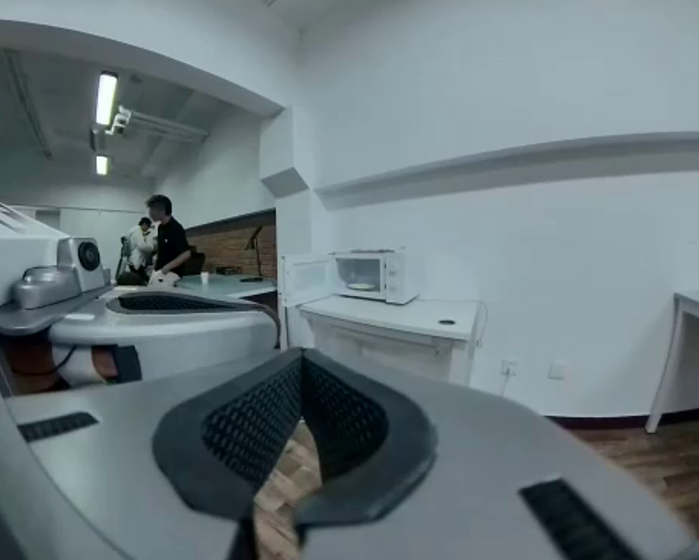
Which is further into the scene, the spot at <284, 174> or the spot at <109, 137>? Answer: spot at <109, 137>
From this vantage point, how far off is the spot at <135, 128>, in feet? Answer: 6.2
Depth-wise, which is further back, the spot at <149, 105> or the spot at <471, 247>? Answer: spot at <149, 105>
